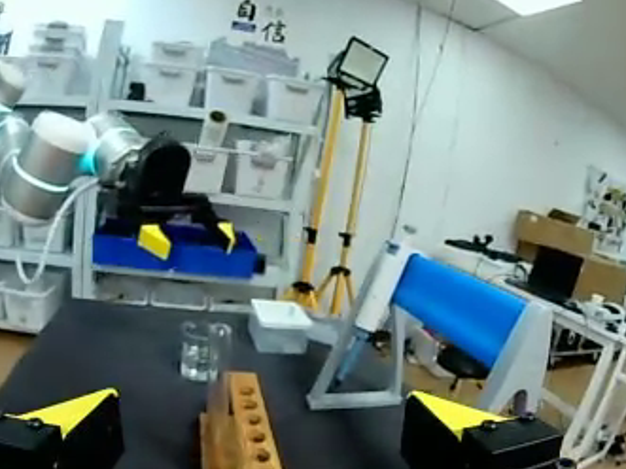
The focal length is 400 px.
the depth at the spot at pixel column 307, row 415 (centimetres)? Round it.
About 55 centimetres.
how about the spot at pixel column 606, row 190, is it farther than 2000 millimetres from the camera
yes
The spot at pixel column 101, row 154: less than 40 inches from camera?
yes
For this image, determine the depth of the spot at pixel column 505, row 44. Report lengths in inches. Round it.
About 116 inches from the camera.
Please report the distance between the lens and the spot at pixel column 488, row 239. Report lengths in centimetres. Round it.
Estimated at 248 centimetres.
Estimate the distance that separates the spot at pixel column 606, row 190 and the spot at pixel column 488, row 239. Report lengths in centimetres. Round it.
Best guess: 258 centimetres.
